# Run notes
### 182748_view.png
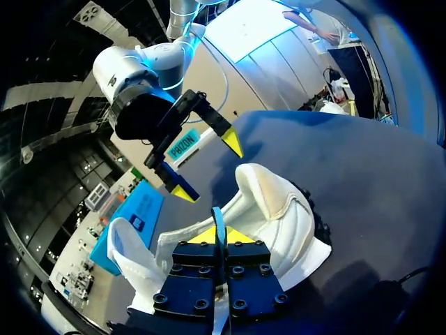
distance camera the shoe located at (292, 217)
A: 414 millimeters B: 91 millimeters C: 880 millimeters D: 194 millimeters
B
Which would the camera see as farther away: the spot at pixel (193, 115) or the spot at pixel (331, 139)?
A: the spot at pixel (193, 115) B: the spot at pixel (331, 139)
A
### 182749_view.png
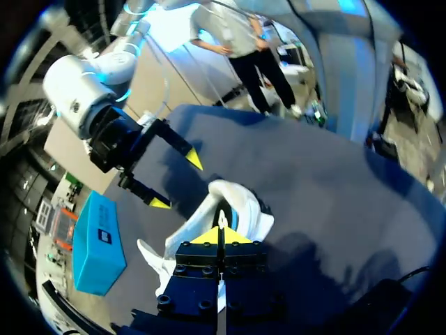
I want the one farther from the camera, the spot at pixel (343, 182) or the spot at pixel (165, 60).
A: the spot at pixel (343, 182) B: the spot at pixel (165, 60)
B
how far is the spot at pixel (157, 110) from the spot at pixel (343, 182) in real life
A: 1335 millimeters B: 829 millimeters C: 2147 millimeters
C
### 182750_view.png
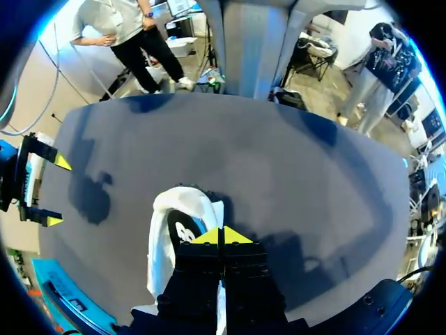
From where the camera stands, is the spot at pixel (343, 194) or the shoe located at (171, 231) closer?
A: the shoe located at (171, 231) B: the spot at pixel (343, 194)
A
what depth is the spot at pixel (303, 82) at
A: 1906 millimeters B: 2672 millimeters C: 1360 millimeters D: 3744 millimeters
C
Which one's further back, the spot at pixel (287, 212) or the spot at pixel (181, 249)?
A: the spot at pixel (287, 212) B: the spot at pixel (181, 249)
A
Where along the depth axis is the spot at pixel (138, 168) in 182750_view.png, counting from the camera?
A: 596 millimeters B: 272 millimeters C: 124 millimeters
B
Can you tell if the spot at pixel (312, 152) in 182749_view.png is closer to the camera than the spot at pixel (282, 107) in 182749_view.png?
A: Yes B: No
A
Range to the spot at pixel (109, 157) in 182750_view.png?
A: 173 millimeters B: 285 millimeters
B
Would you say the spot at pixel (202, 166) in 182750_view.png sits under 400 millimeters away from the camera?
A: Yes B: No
A
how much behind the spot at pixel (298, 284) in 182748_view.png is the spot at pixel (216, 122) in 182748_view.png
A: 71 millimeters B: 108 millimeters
A
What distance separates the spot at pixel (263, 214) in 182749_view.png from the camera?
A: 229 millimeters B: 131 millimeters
A
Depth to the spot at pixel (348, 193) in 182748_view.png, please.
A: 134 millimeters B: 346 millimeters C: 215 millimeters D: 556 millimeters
A
